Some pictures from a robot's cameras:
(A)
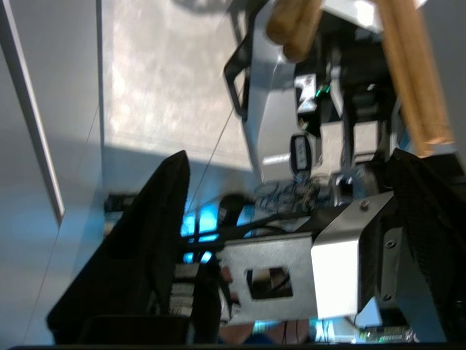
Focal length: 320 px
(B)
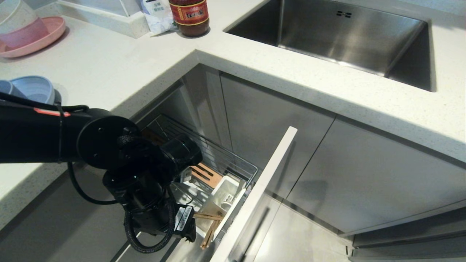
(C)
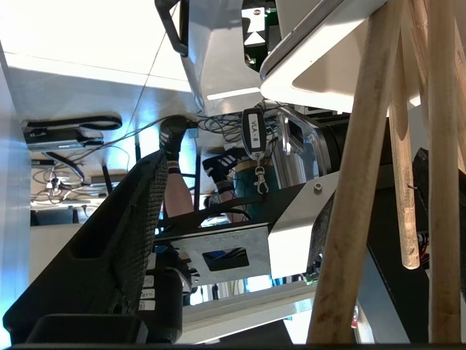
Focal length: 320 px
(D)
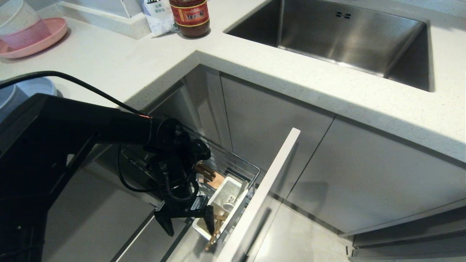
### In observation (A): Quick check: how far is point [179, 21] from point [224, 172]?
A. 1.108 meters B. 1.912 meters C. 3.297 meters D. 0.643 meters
D. 0.643 meters

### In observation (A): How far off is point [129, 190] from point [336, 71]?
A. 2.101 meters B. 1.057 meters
B. 1.057 meters

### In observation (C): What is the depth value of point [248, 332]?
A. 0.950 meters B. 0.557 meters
A. 0.950 meters

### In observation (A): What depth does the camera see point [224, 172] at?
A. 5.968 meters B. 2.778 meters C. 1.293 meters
C. 1.293 meters

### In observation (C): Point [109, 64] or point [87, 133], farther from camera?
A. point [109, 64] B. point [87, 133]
B. point [87, 133]

